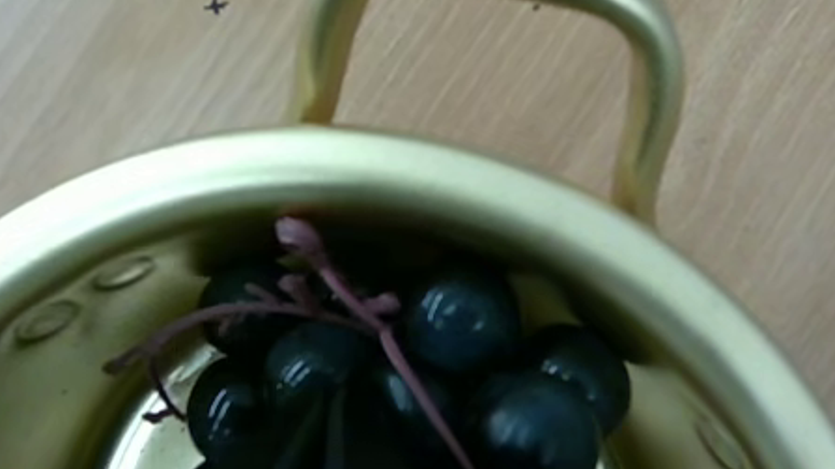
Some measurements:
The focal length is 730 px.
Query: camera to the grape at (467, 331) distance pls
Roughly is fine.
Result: 108 millimetres
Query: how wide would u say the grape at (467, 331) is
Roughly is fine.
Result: 18 millimetres
